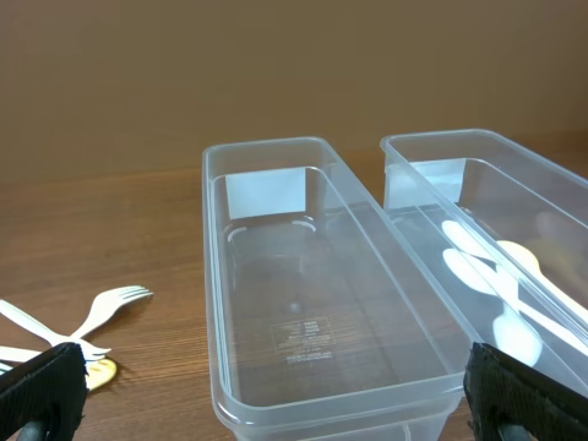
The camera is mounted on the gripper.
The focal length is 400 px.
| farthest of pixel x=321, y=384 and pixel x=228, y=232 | Pixel x=228, y=232 |
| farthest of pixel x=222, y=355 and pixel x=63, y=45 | Pixel x=63, y=45 |
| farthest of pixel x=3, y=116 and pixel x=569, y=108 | Pixel x=569, y=108 |
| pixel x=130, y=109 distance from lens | 544 millimetres |
